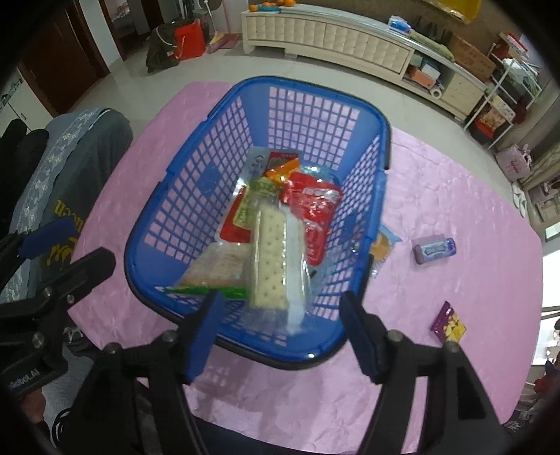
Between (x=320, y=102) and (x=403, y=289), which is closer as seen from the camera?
(x=320, y=102)

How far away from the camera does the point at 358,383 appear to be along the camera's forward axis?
212mm

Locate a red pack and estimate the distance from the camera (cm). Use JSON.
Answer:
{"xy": [315, 207], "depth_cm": 19.9}

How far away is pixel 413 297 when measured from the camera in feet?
0.81

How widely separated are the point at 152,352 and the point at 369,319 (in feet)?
0.30

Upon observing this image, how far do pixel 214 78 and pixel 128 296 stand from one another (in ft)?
4.46

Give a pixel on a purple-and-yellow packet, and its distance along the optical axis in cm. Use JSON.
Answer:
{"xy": [449, 323], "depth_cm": 22.6}

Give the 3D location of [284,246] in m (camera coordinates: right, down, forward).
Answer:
(0.002, 0.007, 0.159)

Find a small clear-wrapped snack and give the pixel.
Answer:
(383, 245)

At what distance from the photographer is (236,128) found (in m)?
0.23

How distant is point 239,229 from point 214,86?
1.180 ft

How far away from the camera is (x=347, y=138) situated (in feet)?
0.78

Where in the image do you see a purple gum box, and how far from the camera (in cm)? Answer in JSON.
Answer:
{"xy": [434, 250], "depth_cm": 24.6}

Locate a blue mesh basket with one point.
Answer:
(217, 147)

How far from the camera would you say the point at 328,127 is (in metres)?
0.23

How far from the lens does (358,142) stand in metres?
0.23

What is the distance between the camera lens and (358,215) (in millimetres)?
175

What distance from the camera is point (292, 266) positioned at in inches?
6.14

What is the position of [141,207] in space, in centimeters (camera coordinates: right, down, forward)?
(-21.7, -4.7, 28.0)

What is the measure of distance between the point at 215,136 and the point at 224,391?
0.961 feet

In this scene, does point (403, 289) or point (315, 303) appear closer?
point (315, 303)

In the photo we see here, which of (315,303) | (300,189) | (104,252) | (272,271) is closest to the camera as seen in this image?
(104,252)
